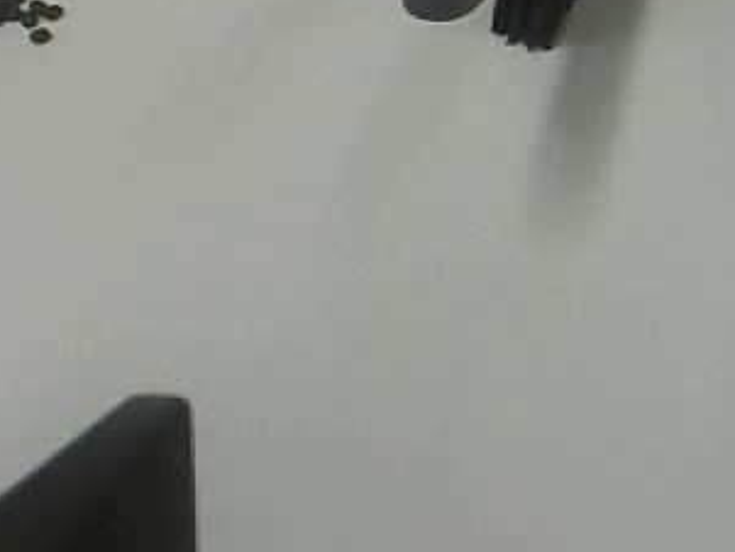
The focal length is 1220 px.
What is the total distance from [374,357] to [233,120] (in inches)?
5.89

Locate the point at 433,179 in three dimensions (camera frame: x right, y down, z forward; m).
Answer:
(0.027, -0.040, 0.509)

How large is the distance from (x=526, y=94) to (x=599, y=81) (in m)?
0.03

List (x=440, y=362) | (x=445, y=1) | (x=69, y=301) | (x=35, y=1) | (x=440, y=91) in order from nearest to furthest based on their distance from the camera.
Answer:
(x=445, y=1), (x=440, y=362), (x=69, y=301), (x=440, y=91), (x=35, y=1)

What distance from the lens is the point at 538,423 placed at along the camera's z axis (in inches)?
16.82

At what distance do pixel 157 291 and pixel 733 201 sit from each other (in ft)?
0.75

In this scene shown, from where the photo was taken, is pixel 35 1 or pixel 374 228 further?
pixel 35 1

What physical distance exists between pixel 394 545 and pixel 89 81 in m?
0.28

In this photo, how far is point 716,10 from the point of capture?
55.5cm

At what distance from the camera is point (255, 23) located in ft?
1.94

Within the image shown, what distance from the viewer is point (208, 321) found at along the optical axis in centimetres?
47.7

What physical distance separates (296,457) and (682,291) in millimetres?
154

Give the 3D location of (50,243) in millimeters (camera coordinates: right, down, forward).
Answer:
(-126, -14, 515)

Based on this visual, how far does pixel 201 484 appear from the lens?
0.43 metres

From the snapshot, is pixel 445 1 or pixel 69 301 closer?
pixel 445 1

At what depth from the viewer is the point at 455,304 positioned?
46.6 cm

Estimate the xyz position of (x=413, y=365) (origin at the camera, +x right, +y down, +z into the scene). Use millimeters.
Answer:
(17, 32, 451)

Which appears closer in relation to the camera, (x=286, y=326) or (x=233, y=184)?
(x=286, y=326)

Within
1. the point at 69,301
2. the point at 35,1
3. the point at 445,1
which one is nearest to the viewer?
the point at 445,1

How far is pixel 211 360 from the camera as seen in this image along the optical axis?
1.527 feet

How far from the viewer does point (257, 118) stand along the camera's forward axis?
54.7cm

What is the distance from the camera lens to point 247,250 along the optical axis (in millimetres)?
498

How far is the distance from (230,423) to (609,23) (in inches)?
10.20
